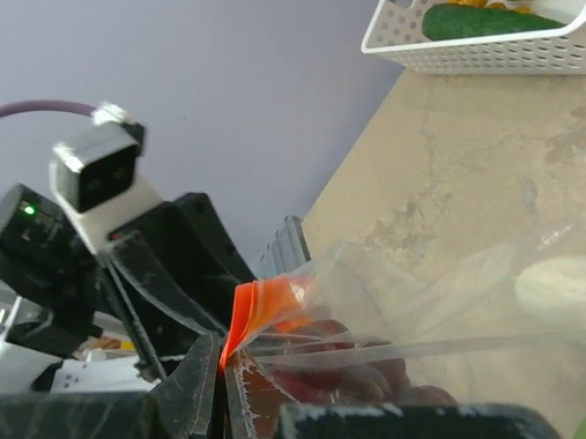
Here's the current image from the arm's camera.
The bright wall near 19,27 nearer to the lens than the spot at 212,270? No.
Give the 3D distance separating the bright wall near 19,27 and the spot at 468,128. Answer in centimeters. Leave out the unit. 51.5
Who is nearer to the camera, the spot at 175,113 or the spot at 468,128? spot at 468,128
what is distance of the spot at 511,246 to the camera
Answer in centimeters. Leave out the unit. 42.2
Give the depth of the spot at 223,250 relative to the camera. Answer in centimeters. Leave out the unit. 30.3
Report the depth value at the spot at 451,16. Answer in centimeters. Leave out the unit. 49.3
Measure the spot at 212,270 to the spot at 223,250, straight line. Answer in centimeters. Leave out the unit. 1.4
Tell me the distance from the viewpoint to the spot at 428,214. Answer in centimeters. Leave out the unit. 52.7
